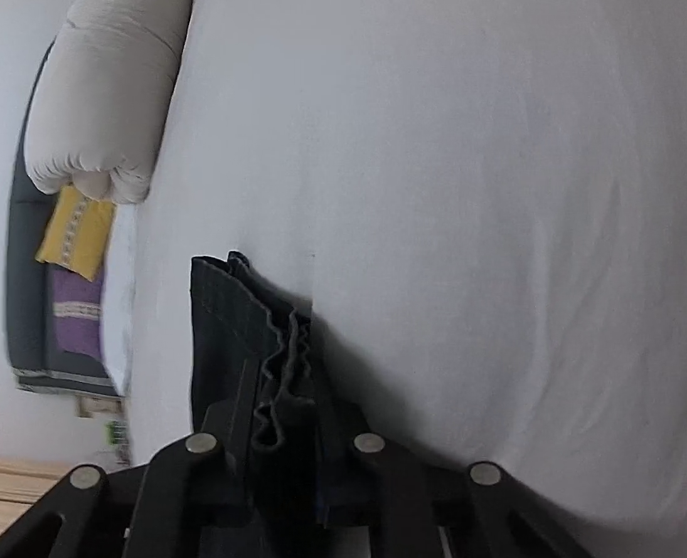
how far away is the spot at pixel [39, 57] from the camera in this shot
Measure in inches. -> Around 55.6 in.
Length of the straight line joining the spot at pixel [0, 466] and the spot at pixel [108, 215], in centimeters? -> Around 170.2 cm.
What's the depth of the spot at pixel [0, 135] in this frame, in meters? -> Around 1.375 m.
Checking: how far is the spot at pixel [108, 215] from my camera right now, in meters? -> Around 1.499 m.
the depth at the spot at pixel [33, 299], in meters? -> Around 1.564 m.
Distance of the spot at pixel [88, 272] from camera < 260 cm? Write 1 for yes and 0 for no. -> 1
